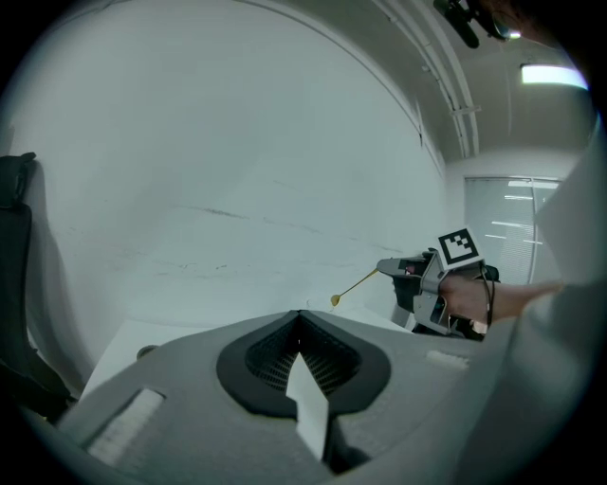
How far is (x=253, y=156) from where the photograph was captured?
1.112ft

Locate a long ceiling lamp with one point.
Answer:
[555, 73]

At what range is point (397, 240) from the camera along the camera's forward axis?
755 mm

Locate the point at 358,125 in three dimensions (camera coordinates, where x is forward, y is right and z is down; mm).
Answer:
(510, 250, -514)

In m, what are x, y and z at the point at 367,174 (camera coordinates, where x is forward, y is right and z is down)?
(0.559, 0.282, -0.288)

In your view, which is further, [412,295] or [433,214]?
[433,214]

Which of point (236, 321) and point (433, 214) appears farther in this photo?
point (433, 214)

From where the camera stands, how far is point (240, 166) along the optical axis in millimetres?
327

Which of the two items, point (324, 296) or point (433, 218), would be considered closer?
point (324, 296)

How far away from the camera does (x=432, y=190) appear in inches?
42.96

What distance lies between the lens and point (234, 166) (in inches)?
12.61

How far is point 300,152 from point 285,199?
15.8 centimetres

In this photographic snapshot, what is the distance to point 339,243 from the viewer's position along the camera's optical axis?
51.8 centimetres

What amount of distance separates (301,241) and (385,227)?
0.49m

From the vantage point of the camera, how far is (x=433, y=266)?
0.586 feet

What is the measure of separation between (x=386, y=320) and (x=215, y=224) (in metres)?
0.73

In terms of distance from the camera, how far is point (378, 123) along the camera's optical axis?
579mm

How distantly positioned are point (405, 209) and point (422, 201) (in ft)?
1.27
